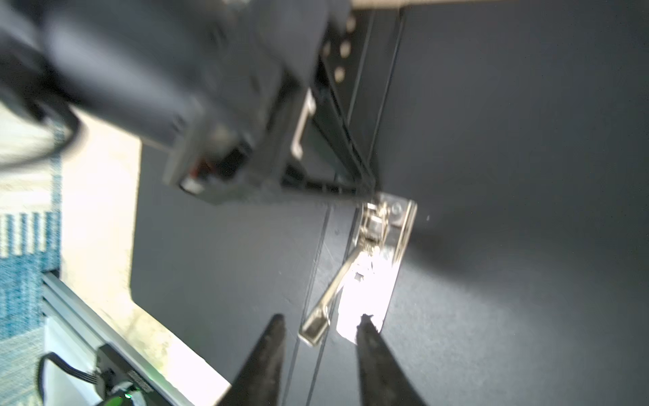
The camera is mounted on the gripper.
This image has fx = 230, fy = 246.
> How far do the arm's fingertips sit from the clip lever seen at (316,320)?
About 2.5cm from the clip lever seen at (316,320).
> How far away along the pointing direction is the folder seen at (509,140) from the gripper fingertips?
Looks like 5.7cm.
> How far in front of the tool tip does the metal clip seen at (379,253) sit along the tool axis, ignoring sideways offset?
6.0cm ahead.
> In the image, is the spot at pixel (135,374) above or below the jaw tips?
In the image, the spot at pixel (135,374) is below the jaw tips.
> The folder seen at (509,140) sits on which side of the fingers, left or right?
From what I can see, right.
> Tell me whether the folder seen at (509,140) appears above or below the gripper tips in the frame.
The folder seen at (509,140) appears above the gripper tips in the frame.
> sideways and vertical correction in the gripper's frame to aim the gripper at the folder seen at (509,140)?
The gripper should go 10.1cm to the right and 6.0cm up.
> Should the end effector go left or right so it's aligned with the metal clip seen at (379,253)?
It's right for the metal clip seen at (379,253).
